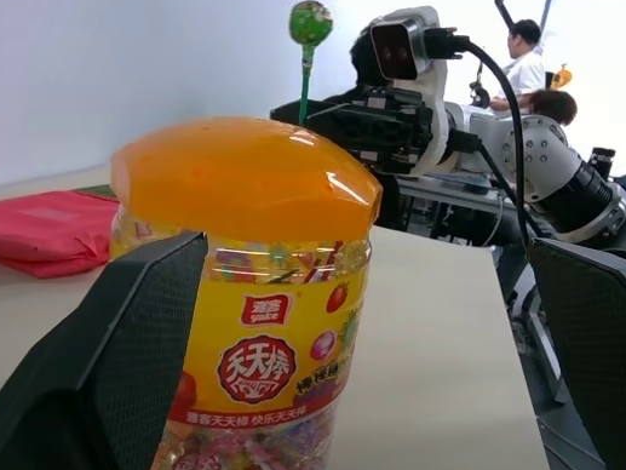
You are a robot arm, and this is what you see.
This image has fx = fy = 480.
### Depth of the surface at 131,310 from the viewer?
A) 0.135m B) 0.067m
B

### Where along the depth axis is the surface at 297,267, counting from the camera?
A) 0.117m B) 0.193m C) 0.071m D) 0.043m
B

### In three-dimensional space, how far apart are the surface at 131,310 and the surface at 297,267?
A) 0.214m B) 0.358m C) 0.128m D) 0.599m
C

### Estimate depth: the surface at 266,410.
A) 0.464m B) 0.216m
B

